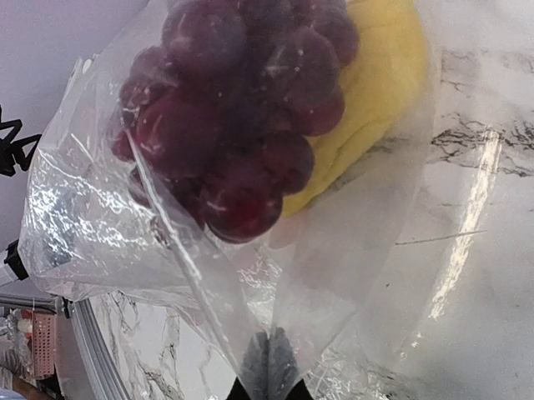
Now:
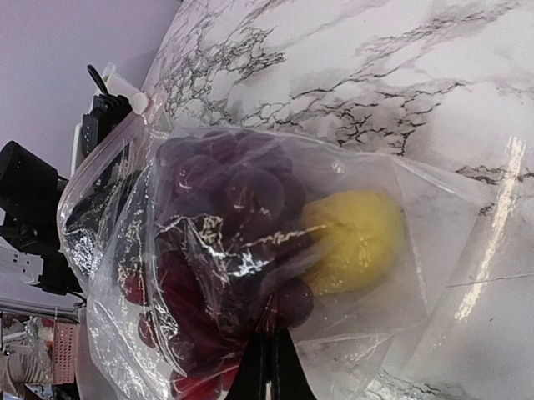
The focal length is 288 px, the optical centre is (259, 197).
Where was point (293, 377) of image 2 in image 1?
on the gripper
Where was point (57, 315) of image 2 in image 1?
[34, 306]
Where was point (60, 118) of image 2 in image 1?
[34, 112]
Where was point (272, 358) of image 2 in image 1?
on the gripper
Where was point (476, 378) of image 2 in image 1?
[375, 345]
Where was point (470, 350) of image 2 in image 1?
[368, 315]
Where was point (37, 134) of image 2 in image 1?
hidden
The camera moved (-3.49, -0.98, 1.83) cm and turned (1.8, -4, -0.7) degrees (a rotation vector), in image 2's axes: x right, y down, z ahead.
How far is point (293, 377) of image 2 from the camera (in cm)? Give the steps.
Match in image 1: it moves with the camera, so can't triangulate
Depth ≈ 6.3 cm
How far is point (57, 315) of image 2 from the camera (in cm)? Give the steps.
Match in image 1: (34, 306)
Lens distortion: too large to triangulate
Depth ≈ 68.2 cm
